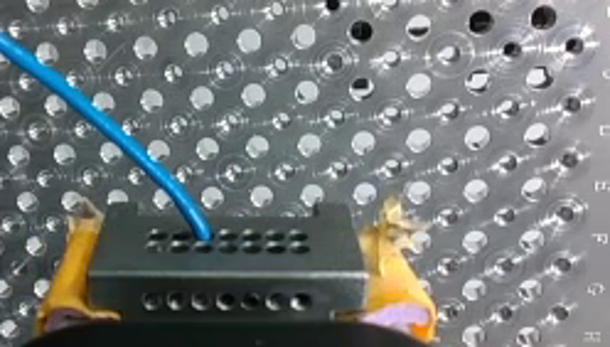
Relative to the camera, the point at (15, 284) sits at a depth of 31 cm.
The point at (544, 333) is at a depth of 30 cm.
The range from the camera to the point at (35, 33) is 28 cm.
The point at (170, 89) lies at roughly 28 cm from the camera.
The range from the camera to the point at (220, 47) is 28 cm.
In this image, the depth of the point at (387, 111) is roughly 28 cm.
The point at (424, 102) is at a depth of 28 cm.
